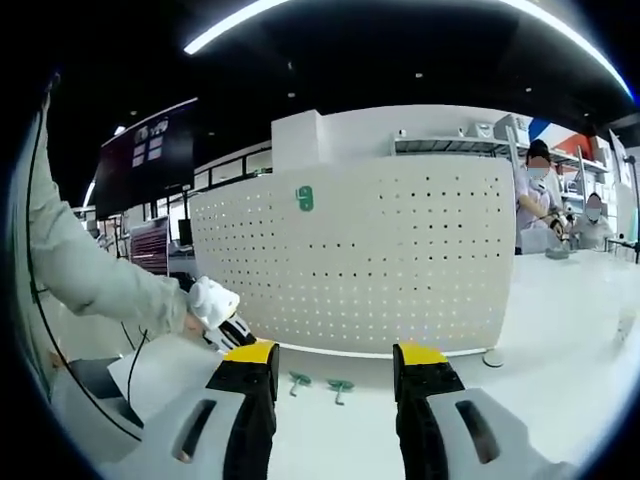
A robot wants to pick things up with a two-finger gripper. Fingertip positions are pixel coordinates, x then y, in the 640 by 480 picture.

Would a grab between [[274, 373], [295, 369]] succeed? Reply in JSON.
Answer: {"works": false, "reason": "misses"}

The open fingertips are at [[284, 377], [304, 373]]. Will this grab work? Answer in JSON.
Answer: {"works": true}

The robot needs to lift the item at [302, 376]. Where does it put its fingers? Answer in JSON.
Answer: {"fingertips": [[286, 374], [313, 385]]}

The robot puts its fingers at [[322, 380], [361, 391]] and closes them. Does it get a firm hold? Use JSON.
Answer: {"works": true}

